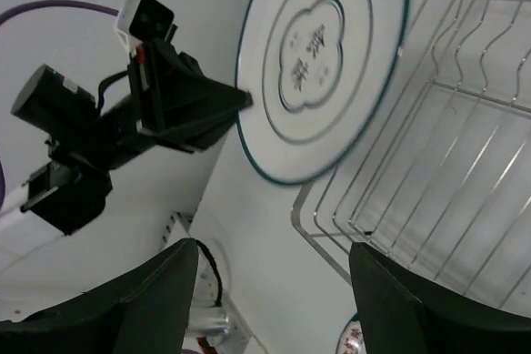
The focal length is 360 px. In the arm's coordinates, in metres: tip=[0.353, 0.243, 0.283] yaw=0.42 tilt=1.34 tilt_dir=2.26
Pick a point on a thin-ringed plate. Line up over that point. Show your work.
Thin-ringed plate: at (322, 39)
Going straight down, the gripper lands at: (503, 293)
Error right in the picture ≈ 0.000 m
Error up in the picture ≈ 0.144 m
Picture right, in the arm's axes = (cos(yaw), sin(yaw)) = (cos(0.42), sin(0.42)) = (0.913, 0.408)
Picture up, in the arm's axes = (-sin(yaw), cos(yaw)) = (-0.408, 0.913)
Move = error right · picture right + error up · picture up = 0.000 · (0.913, 0.408) + 0.144 · (-0.408, 0.913) = (-0.059, 0.131) m
Goal = tip + move = (0.353, 0.243) + (-0.059, 0.131) = (0.294, 0.374) m
Length of the move = √((-0.059)² + 0.131²) = 0.144 m
Already lined up (within 0.02 m)? 0.144 ≥ 0.02, so no
